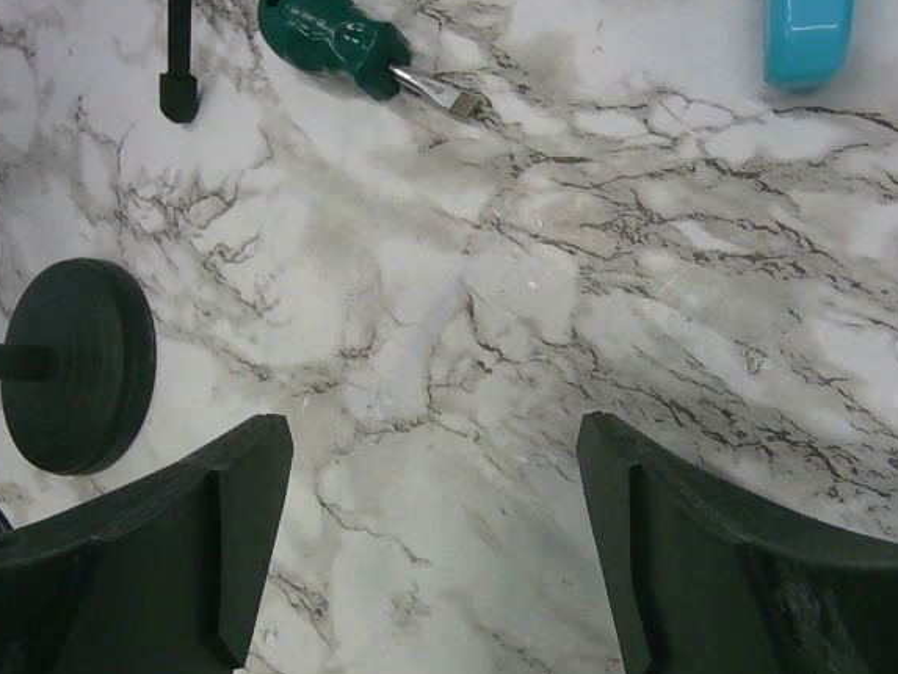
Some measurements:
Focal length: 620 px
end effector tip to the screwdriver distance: 6.4 in
